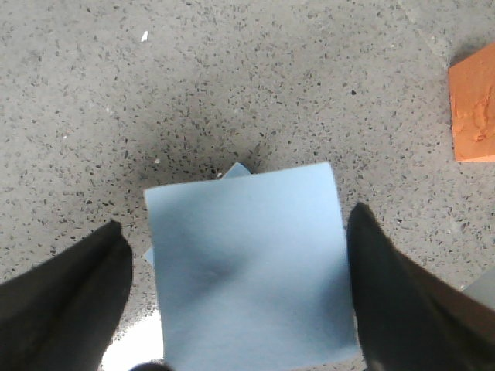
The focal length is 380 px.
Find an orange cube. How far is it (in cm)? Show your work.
Position in the image: (472, 77)
Edge pixels: (471, 56), (471, 161)
Span in pixels = 161 - 56 = 105 px
Real span ≈ 6.4 cm
Distance from the camera = focal length * real span / span in pixels = 380 * 6.4 / 105 = 23.2 cm
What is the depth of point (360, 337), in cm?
10.7
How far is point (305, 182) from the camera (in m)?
0.115
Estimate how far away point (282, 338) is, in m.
0.109
